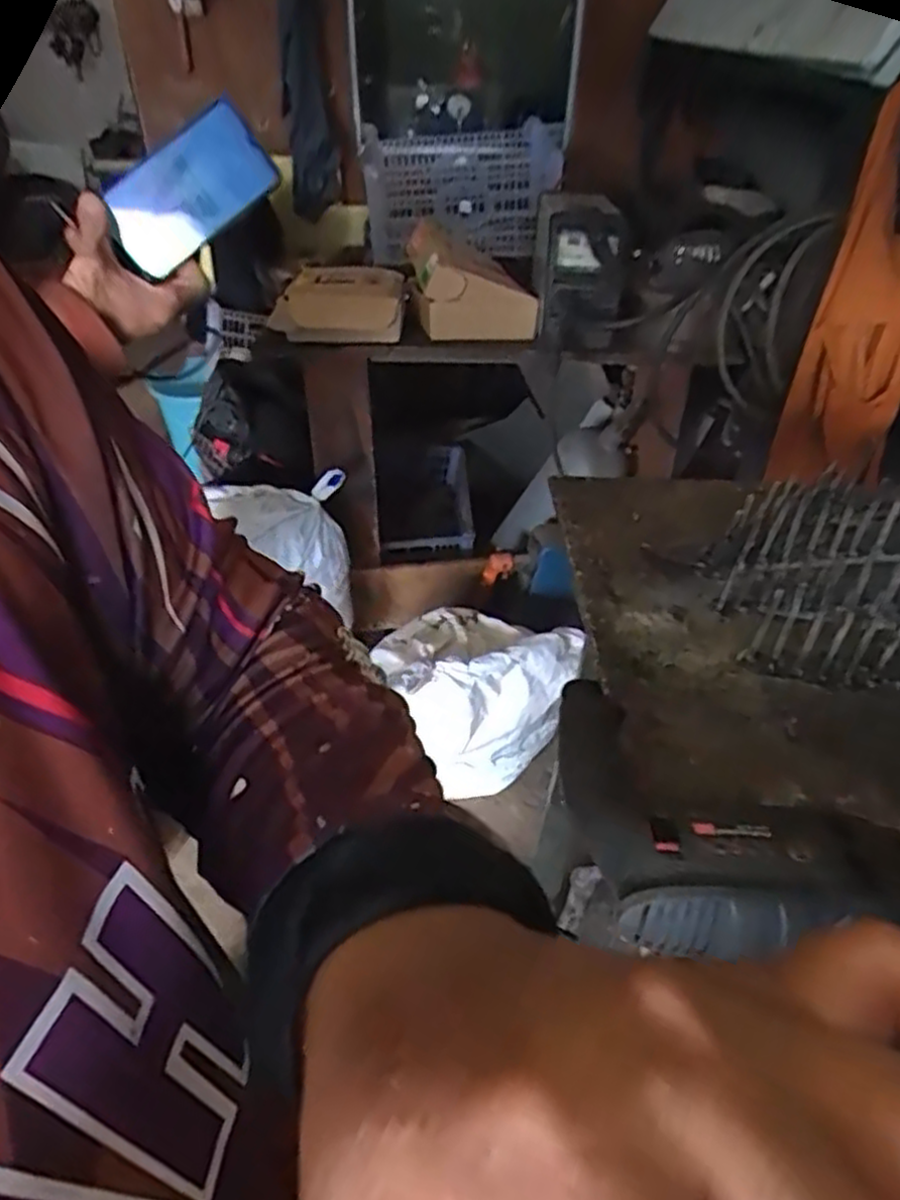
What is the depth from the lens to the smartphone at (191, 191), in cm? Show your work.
Edge pixels: (119, 250), (255, 137)
Actual span parallel to the image plane ≈ 15.1 cm
Span in the image = √((255 − 119)² + (250 − 137)²) = 177 px
Focal length ≈ 760 px
Depth = focal length × actual span / span in the image = 760 × 15.1 / 177 = 64.8 cm
